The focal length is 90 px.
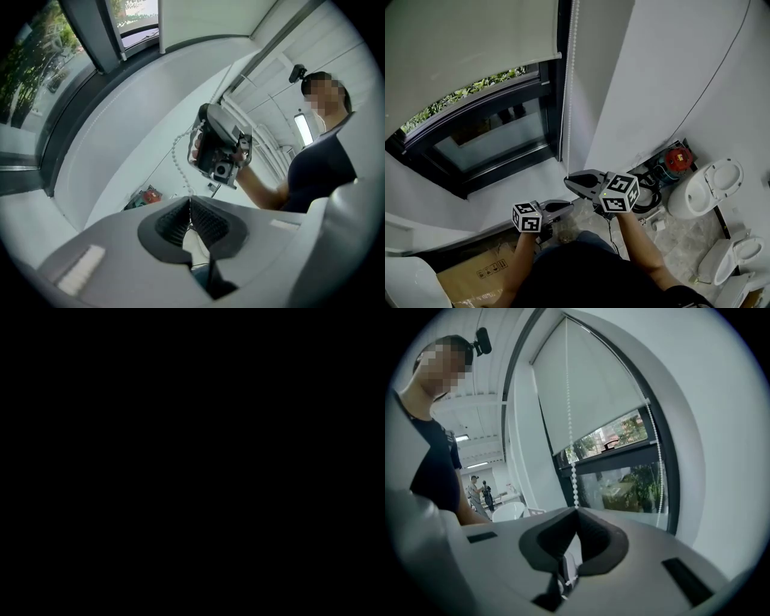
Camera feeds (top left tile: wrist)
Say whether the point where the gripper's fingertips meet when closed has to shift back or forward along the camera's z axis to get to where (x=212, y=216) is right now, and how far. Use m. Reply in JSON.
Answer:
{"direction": "back", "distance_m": 0.041}

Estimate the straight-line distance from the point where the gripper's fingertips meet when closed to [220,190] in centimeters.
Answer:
207.1

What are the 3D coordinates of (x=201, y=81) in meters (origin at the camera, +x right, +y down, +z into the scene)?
(0.042, -0.253, 0.275)

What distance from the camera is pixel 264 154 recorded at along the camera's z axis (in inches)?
80.51

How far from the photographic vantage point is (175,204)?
3.36 inches

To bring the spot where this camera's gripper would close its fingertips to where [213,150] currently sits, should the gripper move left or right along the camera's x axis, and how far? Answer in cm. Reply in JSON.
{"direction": "right", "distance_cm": 4.3}

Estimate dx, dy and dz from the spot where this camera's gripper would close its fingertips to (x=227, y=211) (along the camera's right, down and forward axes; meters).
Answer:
(0.024, -0.003, -0.044)

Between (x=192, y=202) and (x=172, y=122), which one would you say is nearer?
(x=192, y=202)

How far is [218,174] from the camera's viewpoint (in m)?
0.173

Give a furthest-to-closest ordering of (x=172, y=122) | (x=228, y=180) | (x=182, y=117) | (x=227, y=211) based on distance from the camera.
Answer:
(x=182, y=117) → (x=172, y=122) → (x=228, y=180) → (x=227, y=211)

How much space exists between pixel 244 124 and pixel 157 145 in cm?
194.5

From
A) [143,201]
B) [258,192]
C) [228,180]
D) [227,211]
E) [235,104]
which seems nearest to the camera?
[227,211]

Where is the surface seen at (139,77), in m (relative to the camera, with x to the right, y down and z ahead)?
(-0.176, -0.261, 0.241)

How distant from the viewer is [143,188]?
4.840ft

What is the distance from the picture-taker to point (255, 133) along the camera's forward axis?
5.623 ft

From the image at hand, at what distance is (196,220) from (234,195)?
2344mm

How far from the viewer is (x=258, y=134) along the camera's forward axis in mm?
1687

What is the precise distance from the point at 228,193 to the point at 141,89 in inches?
90.74

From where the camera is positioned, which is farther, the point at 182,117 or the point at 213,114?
the point at 182,117

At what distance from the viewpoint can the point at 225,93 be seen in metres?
1.494

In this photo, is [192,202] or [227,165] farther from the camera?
[227,165]

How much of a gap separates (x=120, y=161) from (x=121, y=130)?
0.290ft

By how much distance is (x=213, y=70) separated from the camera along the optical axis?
0.955 feet

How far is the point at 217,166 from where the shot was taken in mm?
176

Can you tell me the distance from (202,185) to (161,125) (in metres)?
1.765

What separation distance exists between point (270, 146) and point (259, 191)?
217.1cm

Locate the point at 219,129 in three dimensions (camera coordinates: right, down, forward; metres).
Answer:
(0.044, -0.034, 0.125)
